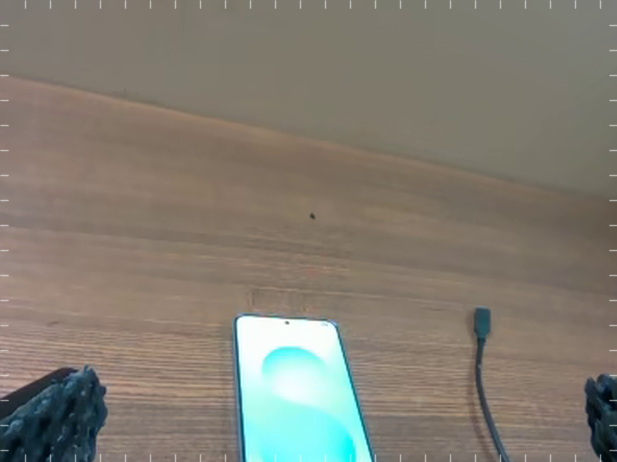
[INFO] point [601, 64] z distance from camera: 629 mm
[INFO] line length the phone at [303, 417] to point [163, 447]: 73 mm
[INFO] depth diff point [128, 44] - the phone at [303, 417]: 253 mm
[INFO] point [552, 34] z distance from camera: 601 mm
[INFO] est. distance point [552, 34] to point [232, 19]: 363 mm
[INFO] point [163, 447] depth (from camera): 275 mm
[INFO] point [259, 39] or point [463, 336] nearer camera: Point [463, 336]
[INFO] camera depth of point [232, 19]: 554 mm
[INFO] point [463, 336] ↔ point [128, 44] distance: 428 mm
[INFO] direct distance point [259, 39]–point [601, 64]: 413 mm
